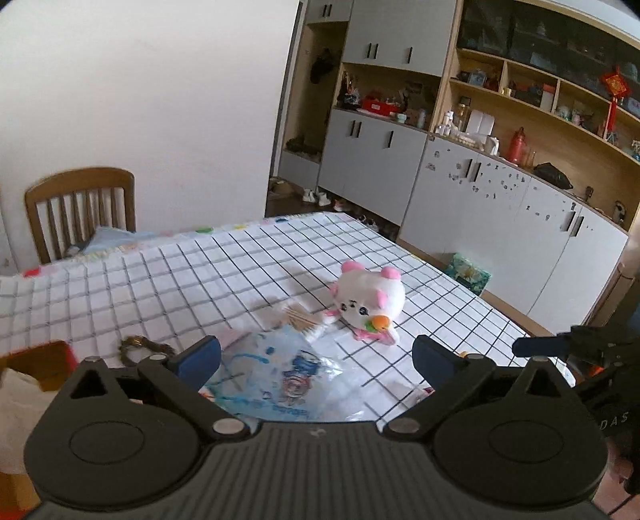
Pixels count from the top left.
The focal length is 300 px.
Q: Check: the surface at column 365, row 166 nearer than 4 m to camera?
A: Yes
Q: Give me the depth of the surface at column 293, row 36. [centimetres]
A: About 243.9 cm
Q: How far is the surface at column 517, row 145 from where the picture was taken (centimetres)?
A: About 168.5 cm
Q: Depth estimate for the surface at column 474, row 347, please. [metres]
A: About 0.448 m
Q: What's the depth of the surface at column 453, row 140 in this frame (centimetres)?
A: About 187.1 cm
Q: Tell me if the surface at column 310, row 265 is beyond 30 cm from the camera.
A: Yes
